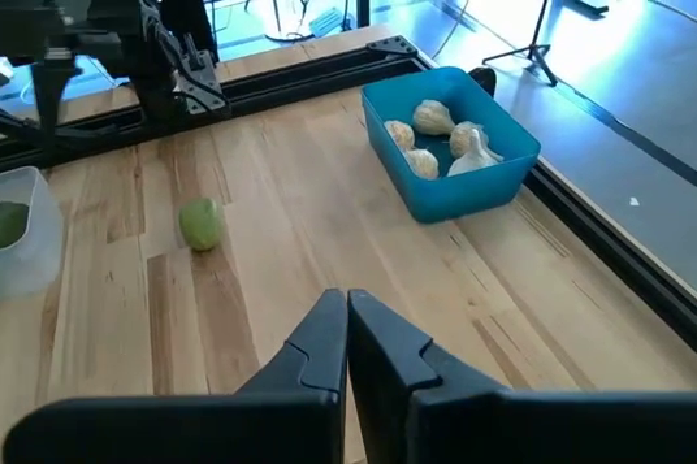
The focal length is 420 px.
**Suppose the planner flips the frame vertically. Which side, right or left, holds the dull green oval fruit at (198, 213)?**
left

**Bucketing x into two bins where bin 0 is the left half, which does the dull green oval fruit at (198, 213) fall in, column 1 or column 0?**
column 0

